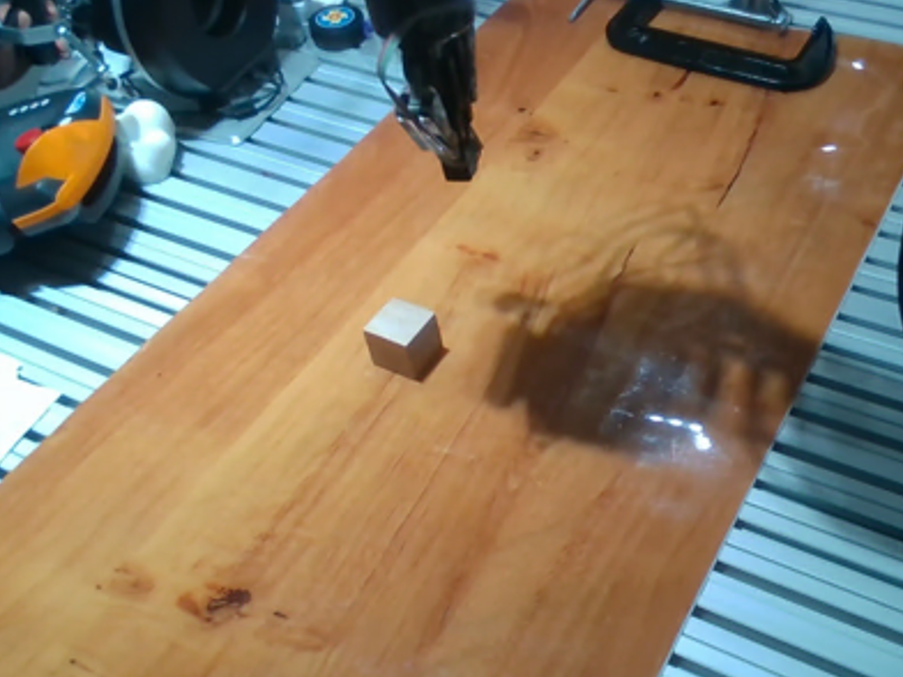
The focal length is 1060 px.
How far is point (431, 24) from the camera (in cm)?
72.9
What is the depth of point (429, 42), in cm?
73.8
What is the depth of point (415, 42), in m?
0.737
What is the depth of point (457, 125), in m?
0.805
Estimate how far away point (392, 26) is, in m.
0.732
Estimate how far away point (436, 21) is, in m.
0.730
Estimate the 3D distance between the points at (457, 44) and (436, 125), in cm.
6.8
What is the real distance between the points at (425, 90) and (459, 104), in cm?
3.9
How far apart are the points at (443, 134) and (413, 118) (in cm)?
3.2
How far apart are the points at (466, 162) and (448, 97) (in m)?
0.058
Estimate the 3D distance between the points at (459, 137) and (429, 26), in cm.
9.9
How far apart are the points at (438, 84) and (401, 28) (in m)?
0.050
